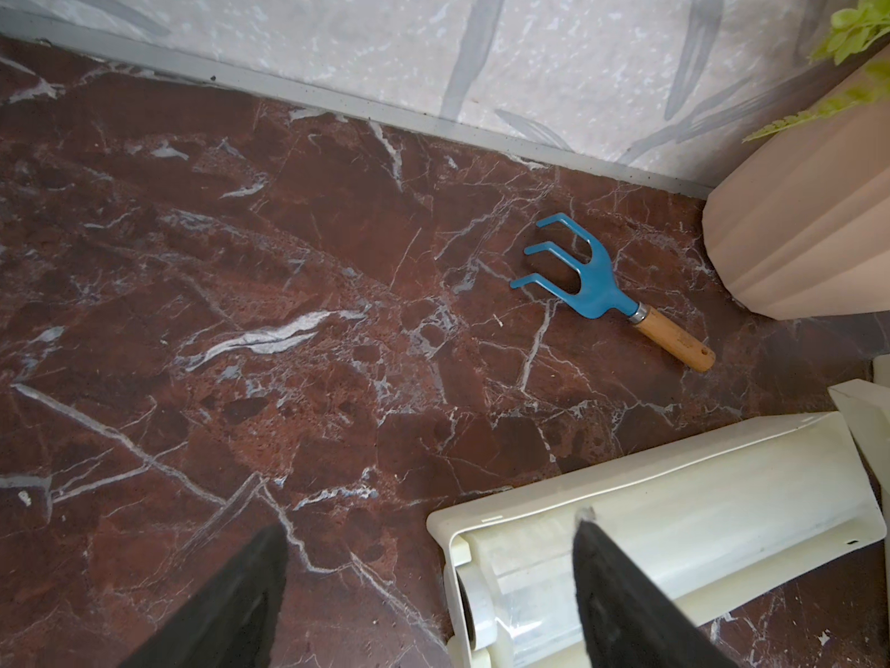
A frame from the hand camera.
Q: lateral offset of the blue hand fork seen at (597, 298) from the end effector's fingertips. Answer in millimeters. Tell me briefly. Approximately 147 millimeters to the right.
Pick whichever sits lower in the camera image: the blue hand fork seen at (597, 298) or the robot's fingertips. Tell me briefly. In the camera image, the robot's fingertips appear lower than the blue hand fork seen at (597, 298).
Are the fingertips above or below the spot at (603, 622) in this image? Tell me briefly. The fingertips appear above the spot at (603, 622) in the image.
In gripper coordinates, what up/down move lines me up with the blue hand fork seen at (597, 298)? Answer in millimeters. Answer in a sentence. It's 32 millimeters down.
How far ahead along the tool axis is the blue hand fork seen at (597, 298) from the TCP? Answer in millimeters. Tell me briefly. Roughly 236 millimeters ahead of the tips.
